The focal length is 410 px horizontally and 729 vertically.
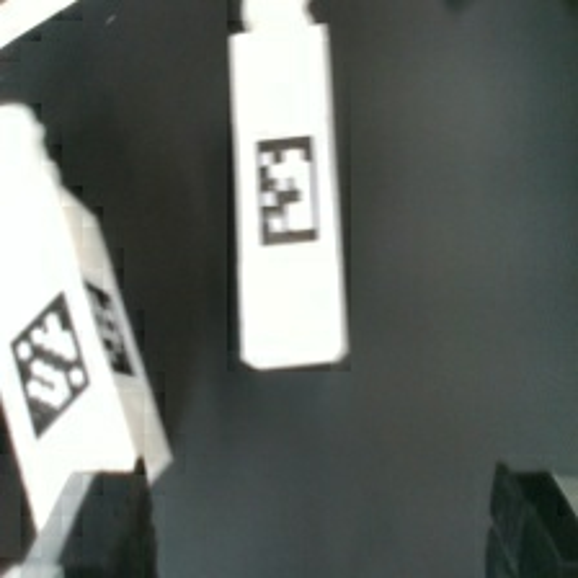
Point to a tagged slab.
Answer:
(290, 194)

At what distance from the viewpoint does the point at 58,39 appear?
0.17 metres

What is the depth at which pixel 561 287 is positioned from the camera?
0.15 m

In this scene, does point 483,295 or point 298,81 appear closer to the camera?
point 298,81

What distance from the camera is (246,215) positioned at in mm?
130

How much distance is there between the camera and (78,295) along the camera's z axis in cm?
12.9

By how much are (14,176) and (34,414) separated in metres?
0.05

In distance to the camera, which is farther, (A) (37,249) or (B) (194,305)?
(B) (194,305)

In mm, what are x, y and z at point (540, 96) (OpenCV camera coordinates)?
(99, -42, 163)

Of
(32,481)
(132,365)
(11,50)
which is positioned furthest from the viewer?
(11,50)

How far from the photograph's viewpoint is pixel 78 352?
127mm

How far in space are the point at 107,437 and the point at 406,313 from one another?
0.11 m

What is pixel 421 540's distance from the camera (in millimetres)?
148

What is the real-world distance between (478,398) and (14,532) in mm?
175

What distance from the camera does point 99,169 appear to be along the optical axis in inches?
6.45

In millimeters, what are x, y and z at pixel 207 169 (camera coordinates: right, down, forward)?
(-34, -26, 163)

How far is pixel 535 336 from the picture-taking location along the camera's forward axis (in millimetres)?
154
